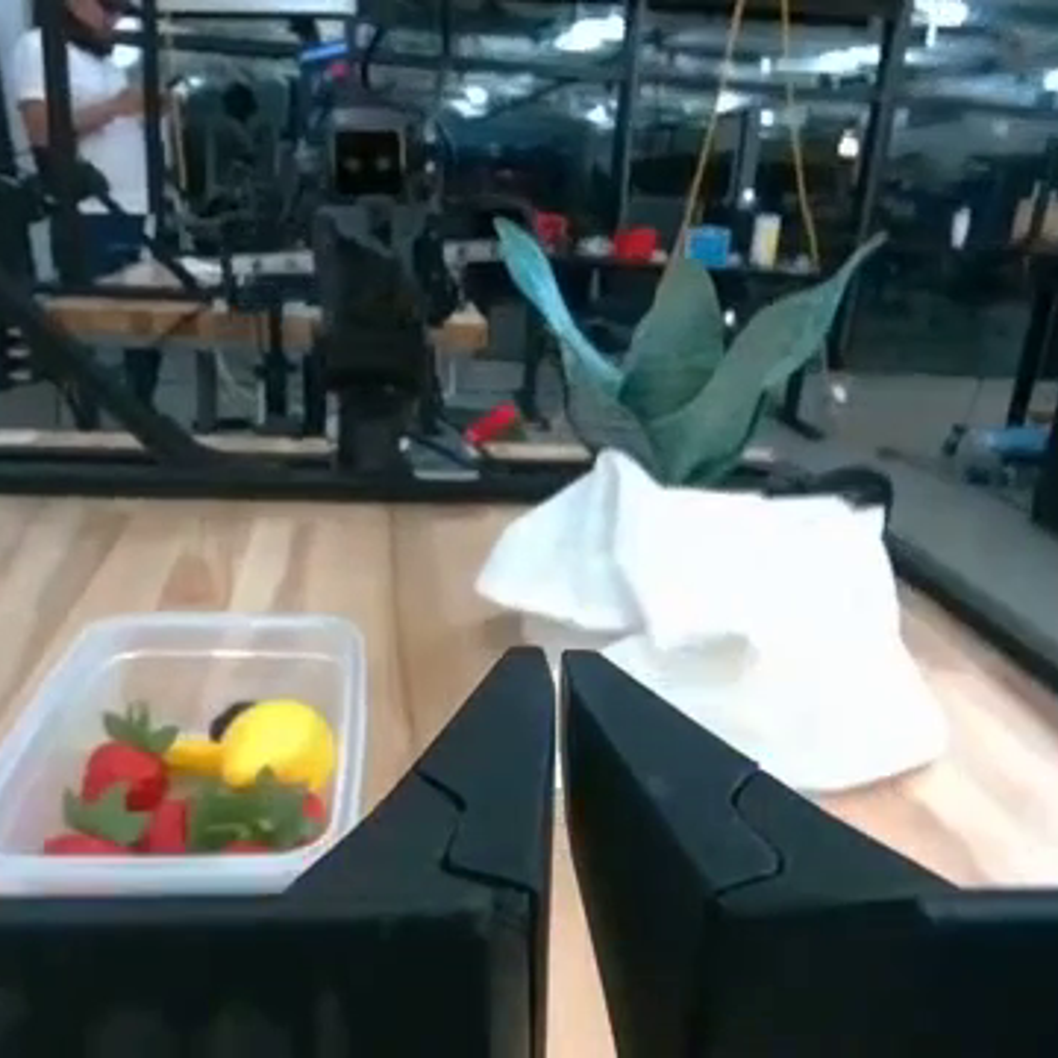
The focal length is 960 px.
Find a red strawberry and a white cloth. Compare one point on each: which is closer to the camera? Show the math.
Red strawberry: at (168, 833), depth ≈ 32.0 cm
White cloth: at (736, 586), depth ≈ 43.1 cm
Comparison: 32.0 < 43.1
Closer: red strawberry
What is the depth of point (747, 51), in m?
4.343
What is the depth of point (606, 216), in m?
4.479
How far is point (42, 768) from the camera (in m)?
0.337
